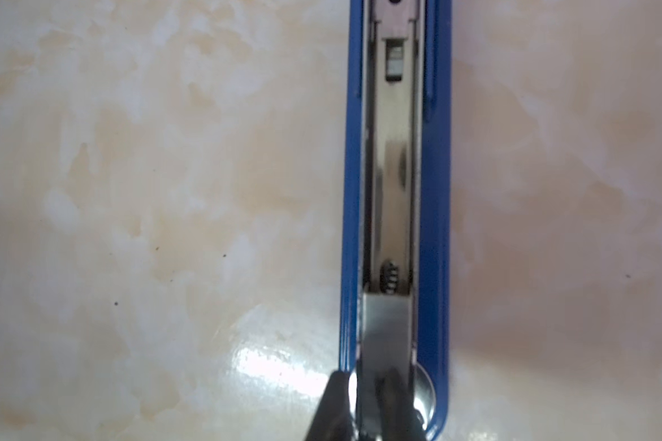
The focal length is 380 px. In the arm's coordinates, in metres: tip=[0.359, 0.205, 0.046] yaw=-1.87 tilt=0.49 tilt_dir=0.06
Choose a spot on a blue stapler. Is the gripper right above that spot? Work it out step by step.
Blue stapler: at (393, 319)
Where the gripper would land: (359, 389)
Offset right in the image ≈ 0.008 m
Offset up in the image ≈ 0.016 m
Image right, in the arm's axes = (cos(yaw), sin(yaw)) = (cos(-1.87), sin(-1.87)) = (-0.295, -0.956)
Image up, in the arm's axes = (-sin(yaw), cos(yaw)) = (0.956, -0.295)
Move = offset right × image right + offset up × image up = 0.008 × (-0.295, -0.956) + 0.016 × (0.956, -0.295) = (0.013, -0.012) m
Target = tip + move = (0.359, 0.205) + (0.013, -0.012) = (0.372, 0.193) m
Length of the move = √(0.013² + (-0.012)²) = 0.018 m
Lined up (within 0.02 m)? 0.018 < 0.02, so yes
